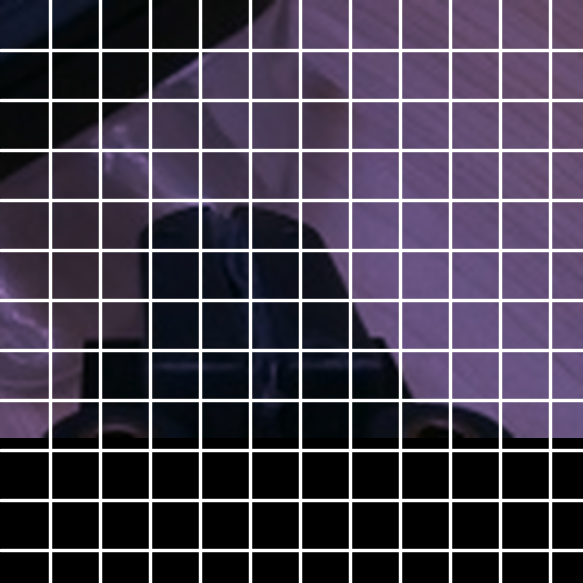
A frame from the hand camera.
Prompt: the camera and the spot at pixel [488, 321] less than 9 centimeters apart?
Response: no

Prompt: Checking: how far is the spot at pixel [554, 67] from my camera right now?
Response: 21.6 centimeters

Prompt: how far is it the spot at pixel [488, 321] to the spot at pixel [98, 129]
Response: 9.2 centimeters

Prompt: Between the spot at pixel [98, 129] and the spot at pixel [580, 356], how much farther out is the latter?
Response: 5.8 centimeters

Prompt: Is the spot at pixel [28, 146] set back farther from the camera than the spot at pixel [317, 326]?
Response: yes

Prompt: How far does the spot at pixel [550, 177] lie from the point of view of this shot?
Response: 20.0 centimeters

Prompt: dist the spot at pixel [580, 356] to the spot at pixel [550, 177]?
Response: 3.9 centimeters

